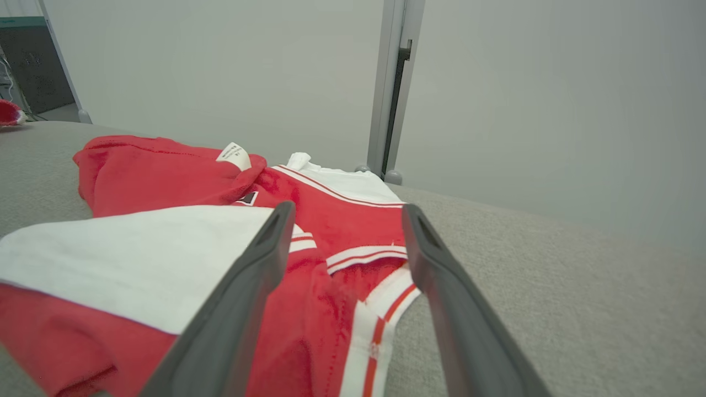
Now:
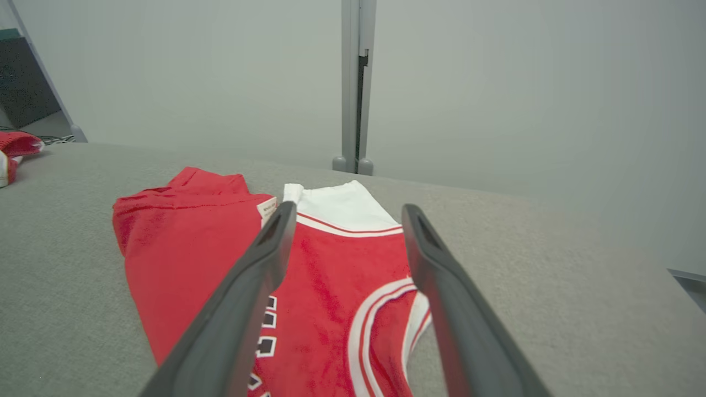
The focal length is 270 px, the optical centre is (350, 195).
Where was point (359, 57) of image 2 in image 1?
[400, 50]
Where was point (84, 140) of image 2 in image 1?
[91, 127]
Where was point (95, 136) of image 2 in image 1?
[101, 120]
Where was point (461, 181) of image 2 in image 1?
[507, 206]
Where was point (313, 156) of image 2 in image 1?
[333, 163]
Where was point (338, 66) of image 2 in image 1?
[374, 59]
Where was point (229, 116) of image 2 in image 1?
[244, 111]
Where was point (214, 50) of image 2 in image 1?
[235, 35]
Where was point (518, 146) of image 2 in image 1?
[583, 170]
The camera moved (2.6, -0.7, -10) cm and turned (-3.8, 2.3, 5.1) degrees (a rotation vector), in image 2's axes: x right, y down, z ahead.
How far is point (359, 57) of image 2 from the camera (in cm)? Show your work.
Match in image 1: (400, 50)
Lens distortion: small
Without the rotation = (400, 50) rotated by (3.8, -2.3, -5.1) degrees = (376, 23)
Disparity in y = 23 − 57 = -34 px
Pixels from centre = 23 − 195 = -172 px
Depth = (focal length × move down − pixels from centre × move ahead) ÷ disparity = (270 × (-0.7) − (-172) × (-10)) ÷ (-34) = (-189 − 1720) ÷ (-34) = -1909 ÷ (-34) = 56.1 cm
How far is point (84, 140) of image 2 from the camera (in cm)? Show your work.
Match in image 1: (91, 127)
Lens distortion: too large to triangulate
Estimated depth ≈ 91.7 cm
